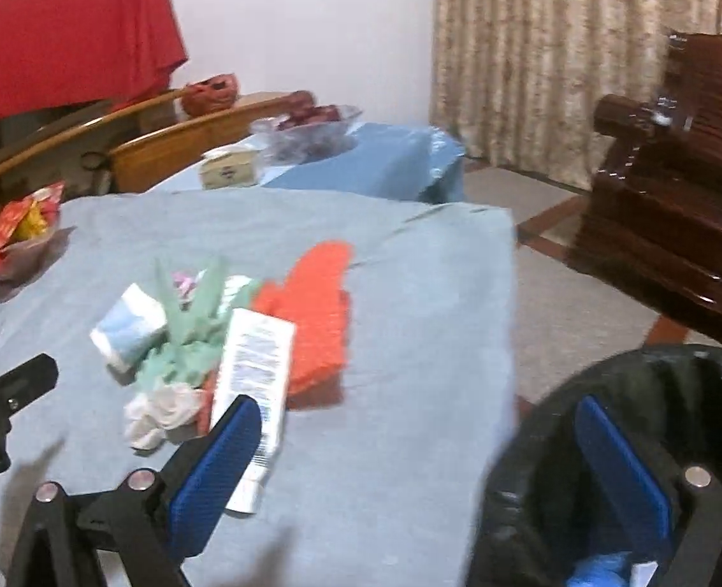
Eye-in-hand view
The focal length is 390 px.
[request] How far is the spot at pixel column 487, row 67 from me, looking through this camera, in millimetres?
[reply] About 1993 millimetres.
[request] What's the 3D distance the white tube at column 252, row 384 to the spot at pixel column 227, row 112, in millimetres?
[reply] Around 1403 millimetres, point to point.
[request] Between the spot at pixel column 420, row 191 and the spot at pixel column 134, row 365, what's the distance, in millimetres?
[reply] Close to 765 millimetres.
[request] Compute the depth of the spot at pixel column 250, row 275 in camera coordinates. Measure in millimetres.
[reply] Maybe 451 millimetres.
[request] Tell me whether the white tube at column 252, row 384 is closer to the camera than the spot at pixel column 513, row 48.
[reply] Yes
[request] What depth does the camera see the spot at pixel column 134, row 365 at, in millimetres?
[reply] It's 334 millimetres away.
[request] Quick one: how much further out is the spot at pixel column 617, row 252 than the spot at pixel column 420, row 191, in millimetres?
[reply] It's 140 millimetres farther away.
[request] If I'm looking through this camera, how far away is the spot at pixel column 227, row 112, in millimetres?
[reply] Roughly 1341 millimetres.
